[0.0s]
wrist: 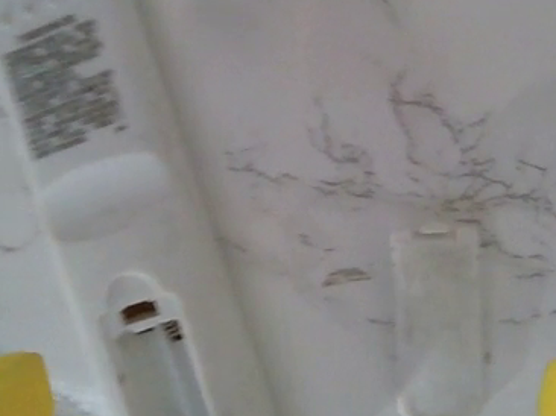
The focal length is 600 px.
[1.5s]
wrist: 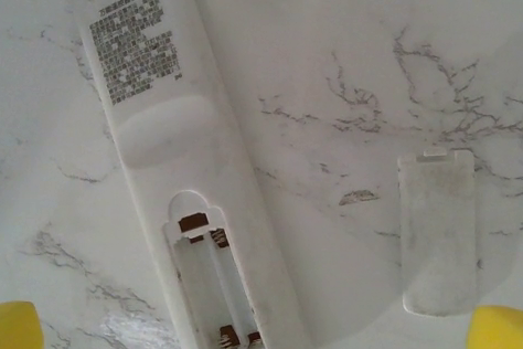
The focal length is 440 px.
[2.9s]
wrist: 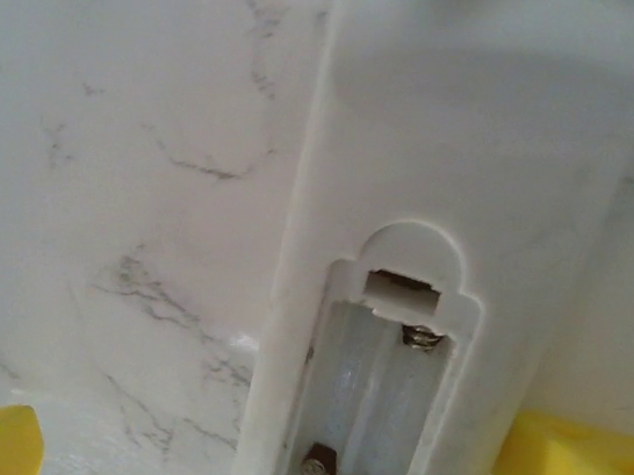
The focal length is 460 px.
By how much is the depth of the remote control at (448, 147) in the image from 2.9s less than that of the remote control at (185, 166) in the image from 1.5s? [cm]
9.5
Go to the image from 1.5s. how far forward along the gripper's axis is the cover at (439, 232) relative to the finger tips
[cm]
5.9
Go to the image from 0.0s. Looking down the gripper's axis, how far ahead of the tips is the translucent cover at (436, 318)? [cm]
6.7
